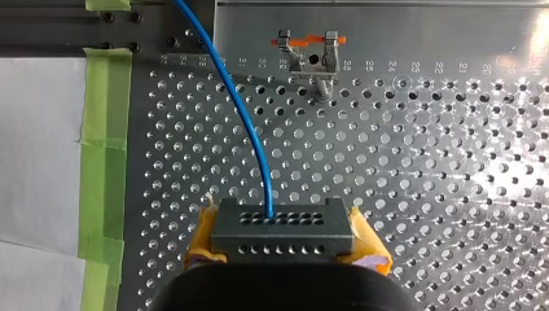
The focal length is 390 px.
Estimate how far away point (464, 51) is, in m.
0.344
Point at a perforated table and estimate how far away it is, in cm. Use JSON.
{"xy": [491, 130], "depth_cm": 34.3}
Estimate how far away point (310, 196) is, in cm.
36.9
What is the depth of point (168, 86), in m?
0.389
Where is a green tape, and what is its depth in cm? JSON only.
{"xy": [104, 161], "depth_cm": 40.3}
